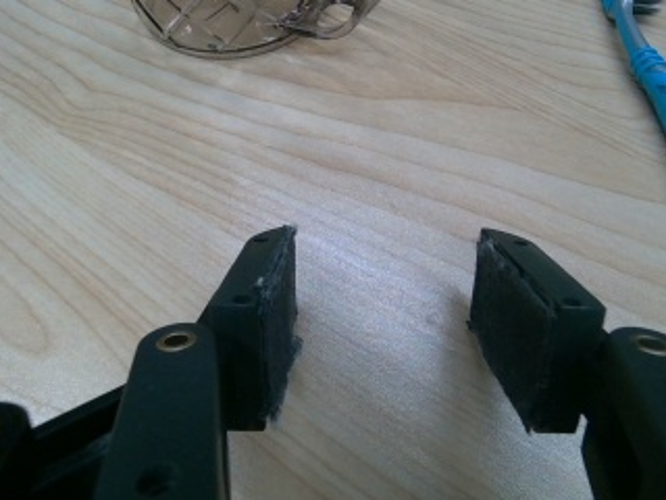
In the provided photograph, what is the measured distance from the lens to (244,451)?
0.310 feet

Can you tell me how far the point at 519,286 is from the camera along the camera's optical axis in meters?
0.076

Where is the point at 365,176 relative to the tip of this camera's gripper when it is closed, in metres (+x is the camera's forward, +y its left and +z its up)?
(0.018, 0.003, 0.028)

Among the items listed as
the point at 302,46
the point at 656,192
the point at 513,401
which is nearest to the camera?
the point at 513,401

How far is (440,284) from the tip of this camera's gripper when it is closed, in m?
0.014

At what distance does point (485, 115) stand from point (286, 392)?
103mm

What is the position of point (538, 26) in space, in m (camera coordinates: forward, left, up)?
(0.164, -0.076, 0.083)

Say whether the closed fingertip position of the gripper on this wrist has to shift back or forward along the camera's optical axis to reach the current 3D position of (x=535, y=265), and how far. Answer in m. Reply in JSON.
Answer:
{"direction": "back", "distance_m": 0.035}

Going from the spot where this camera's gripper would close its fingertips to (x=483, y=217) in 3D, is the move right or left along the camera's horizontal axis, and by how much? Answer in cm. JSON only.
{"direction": "right", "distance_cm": 2.8}

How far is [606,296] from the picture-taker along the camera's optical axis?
4.30 inches

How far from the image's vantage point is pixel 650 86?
0.138 m

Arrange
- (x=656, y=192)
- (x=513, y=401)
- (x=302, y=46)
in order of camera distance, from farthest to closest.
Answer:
(x=302, y=46)
(x=656, y=192)
(x=513, y=401)

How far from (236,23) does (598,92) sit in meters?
0.121

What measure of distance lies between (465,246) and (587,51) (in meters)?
0.098

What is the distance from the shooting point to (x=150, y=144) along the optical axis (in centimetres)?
13.8

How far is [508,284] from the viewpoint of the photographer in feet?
0.260

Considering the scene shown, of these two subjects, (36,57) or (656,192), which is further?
(36,57)

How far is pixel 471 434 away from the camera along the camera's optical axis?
0.095m

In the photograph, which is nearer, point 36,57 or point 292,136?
point 292,136

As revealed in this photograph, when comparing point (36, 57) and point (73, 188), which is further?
point (36, 57)

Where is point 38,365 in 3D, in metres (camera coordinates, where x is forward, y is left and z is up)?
(0.105, 0.067, -0.026)

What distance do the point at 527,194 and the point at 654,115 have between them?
0.057 m

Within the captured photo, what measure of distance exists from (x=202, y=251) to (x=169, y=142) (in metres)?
0.041

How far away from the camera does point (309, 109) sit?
14.4 cm

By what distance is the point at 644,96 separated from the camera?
0.144 meters

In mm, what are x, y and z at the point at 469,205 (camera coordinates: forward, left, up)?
(124, -38, 12)
